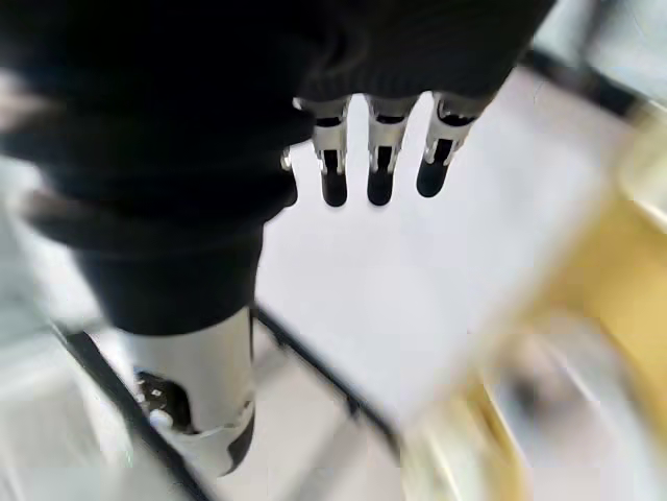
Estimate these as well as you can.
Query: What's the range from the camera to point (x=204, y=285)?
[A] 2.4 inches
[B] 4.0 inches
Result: A
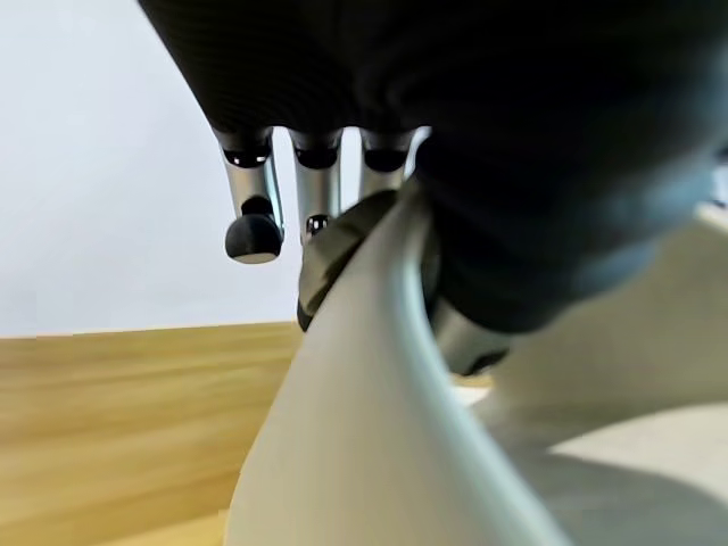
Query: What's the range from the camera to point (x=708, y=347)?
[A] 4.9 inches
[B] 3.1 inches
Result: A
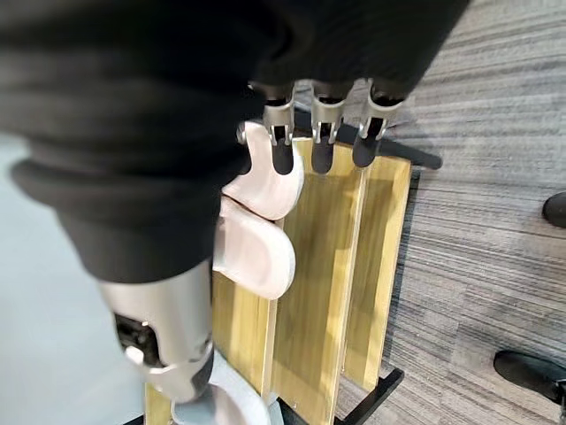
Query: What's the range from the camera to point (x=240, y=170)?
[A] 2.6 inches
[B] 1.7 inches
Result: A
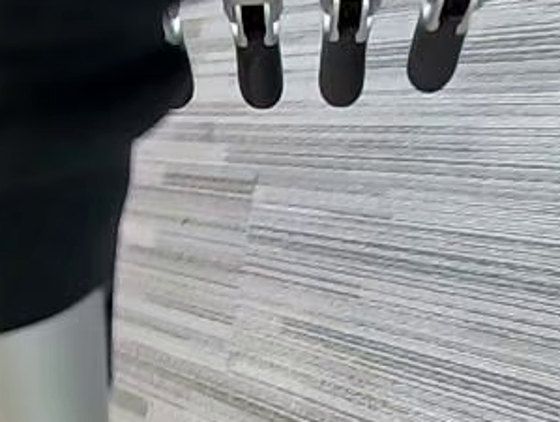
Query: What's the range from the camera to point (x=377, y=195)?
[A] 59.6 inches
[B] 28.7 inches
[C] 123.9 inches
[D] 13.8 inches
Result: B
